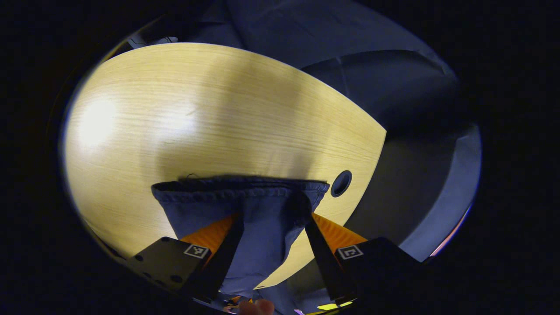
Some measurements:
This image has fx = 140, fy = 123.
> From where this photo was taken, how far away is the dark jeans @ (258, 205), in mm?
152
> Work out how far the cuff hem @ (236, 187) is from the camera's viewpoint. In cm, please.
13.9
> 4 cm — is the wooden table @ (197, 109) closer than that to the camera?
No.
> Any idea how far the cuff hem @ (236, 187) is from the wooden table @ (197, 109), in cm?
9.7
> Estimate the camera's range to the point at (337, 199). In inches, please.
9.8
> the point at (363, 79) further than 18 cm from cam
Yes.
